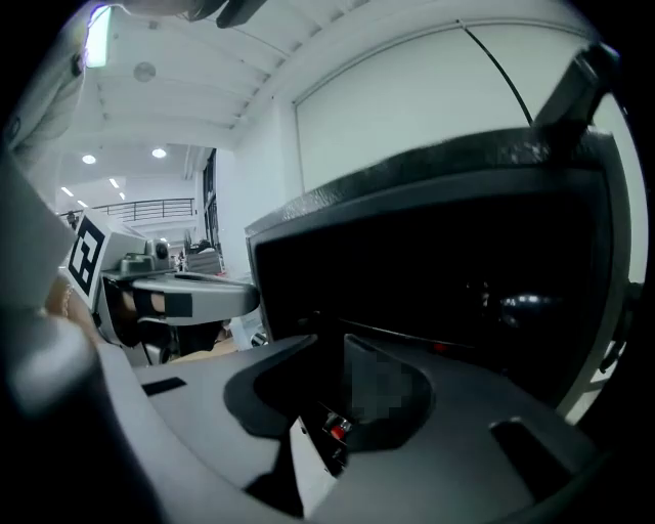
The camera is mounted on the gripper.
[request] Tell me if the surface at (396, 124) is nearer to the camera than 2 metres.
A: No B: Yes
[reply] B
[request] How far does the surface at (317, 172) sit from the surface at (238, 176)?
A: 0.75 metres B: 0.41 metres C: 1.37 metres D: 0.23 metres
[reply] C
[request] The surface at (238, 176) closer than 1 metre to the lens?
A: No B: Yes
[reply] A
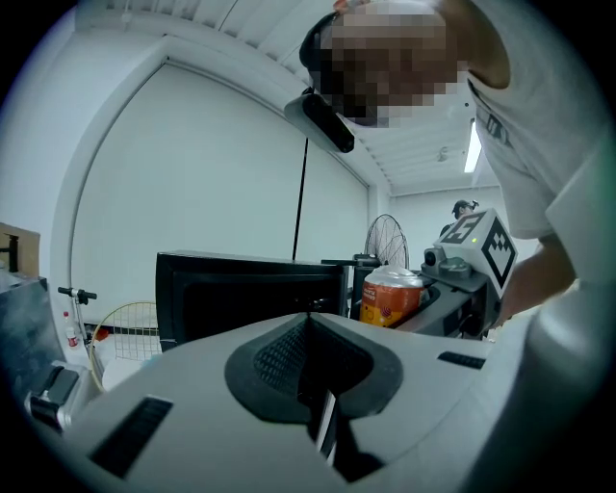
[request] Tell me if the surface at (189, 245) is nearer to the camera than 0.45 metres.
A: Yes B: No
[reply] B
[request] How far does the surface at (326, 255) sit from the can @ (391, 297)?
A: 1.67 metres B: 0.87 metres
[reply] A
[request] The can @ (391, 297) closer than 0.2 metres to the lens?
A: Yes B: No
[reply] A
